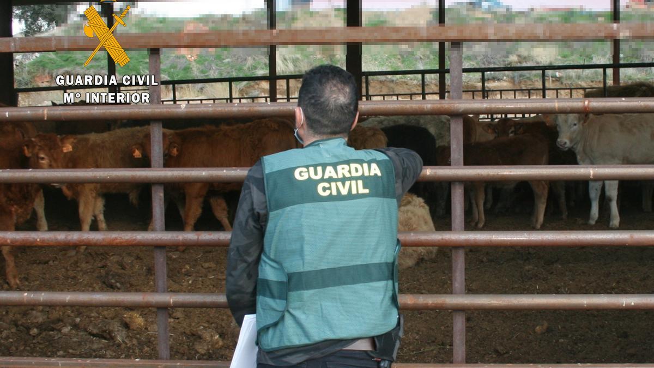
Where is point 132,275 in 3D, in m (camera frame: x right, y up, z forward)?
(-2.02, -0.94, 7.25)

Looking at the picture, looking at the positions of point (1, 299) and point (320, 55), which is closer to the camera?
point (1, 299)

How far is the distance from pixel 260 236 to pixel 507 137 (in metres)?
8.98

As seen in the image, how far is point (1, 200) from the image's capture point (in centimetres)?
773

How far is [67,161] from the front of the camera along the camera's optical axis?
955 cm

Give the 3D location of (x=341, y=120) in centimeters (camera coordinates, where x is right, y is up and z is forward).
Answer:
(5, 22, 242)

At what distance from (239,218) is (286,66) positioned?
3340cm

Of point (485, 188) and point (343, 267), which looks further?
point (485, 188)

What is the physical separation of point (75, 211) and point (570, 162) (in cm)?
837

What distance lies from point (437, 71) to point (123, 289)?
10216 millimetres

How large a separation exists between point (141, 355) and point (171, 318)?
0.62 meters

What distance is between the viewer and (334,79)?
2.41 m

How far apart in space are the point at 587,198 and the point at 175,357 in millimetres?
8867

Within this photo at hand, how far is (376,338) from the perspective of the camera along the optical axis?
2369 mm

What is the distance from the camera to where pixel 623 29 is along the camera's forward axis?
3295mm

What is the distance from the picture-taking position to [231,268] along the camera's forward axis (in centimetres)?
241

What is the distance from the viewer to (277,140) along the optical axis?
1045 cm

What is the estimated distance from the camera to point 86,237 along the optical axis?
341 centimetres

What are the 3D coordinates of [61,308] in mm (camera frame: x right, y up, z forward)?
(-2361, -1109, 6203)

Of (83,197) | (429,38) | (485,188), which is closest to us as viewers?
(429,38)

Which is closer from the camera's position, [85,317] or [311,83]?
[311,83]

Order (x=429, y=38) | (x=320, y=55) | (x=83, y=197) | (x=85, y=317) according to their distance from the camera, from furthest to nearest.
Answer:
(x=320, y=55) > (x=83, y=197) > (x=85, y=317) > (x=429, y=38)

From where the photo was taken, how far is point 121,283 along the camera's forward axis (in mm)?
6984
